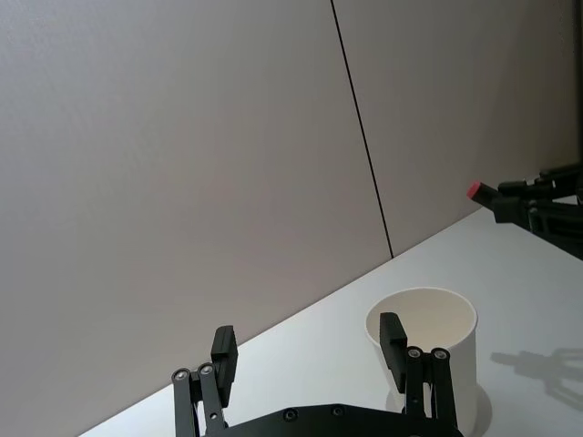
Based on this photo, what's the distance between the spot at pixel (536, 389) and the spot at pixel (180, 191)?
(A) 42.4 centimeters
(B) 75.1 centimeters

(A) 42.4 centimeters

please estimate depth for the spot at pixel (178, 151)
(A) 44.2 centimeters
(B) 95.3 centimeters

(A) 44.2 centimeters

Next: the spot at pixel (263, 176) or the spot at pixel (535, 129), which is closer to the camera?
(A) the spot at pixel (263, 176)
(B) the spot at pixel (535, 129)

(A) the spot at pixel (263, 176)

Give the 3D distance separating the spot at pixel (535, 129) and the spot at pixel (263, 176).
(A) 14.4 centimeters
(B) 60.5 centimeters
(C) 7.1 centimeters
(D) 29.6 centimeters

(B) 60.5 centimeters

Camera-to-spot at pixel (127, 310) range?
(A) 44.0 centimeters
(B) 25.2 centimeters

(A) 44.0 centimeters

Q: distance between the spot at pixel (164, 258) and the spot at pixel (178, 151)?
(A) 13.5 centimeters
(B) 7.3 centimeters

(A) 13.5 centimeters

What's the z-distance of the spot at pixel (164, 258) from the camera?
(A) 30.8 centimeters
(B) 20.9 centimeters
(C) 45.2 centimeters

(C) 45.2 centimeters

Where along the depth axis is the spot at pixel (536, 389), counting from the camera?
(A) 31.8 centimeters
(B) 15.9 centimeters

(A) 31.8 centimeters

